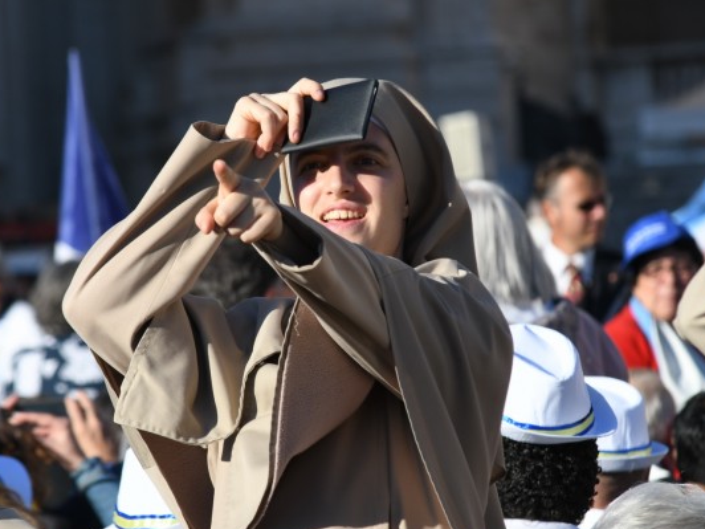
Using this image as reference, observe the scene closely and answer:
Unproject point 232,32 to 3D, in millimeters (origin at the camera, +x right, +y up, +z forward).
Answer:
(-1204, 2328, 32510)

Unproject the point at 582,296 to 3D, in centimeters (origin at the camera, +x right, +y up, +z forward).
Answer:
(88, -12, 1237)

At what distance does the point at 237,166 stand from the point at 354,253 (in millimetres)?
405

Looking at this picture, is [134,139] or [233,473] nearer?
[233,473]

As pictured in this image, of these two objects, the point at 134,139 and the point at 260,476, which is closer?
the point at 260,476

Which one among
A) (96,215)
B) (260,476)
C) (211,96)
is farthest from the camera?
(211,96)

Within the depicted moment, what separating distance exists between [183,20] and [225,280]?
2624cm

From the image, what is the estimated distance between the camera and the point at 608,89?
36063 mm

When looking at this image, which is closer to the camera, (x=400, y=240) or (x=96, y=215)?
(x=400, y=240)

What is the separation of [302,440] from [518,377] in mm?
1746

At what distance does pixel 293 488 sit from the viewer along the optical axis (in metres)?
5.44

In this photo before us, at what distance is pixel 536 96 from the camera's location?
34.8 m

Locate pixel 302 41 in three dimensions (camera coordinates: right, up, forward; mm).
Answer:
(-497, 2226, 32373)

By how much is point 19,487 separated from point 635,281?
11.5 ft

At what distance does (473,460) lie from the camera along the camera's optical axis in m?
5.55

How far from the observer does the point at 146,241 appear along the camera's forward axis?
5.43 meters

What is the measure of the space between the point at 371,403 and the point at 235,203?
2.14 feet

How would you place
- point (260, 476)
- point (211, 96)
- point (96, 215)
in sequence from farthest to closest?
point (211, 96), point (96, 215), point (260, 476)

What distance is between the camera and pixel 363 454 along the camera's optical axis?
18.0 ft

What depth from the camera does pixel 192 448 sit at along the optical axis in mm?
5730

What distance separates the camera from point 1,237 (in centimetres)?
3090

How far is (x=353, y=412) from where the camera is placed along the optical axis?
5528 mm

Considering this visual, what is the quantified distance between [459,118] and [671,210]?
45.4 feet
